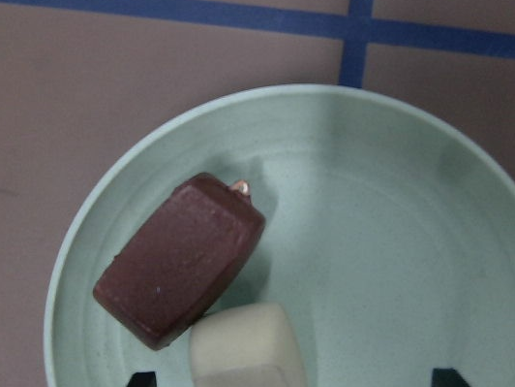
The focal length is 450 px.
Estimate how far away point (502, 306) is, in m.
0.18
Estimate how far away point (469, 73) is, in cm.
18.5
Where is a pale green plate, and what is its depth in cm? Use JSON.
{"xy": [398, 208], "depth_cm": 18.6}
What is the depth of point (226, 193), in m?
0.16
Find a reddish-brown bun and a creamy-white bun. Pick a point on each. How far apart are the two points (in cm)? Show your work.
Reddish-brown bun: at (181, 262), depth ≈ 14.9 cm
Creamy-white bun: at (249, 372), depth ≈ 14.5 cm
Difference across the image ≈ 4.2 cm
Depth difference = 14.9 − 14.5 = 0.4 cm
Straight-line distance = √(difference across the image² + depth difference²) = √(4.2² + 0.4²) = 4.2 cm
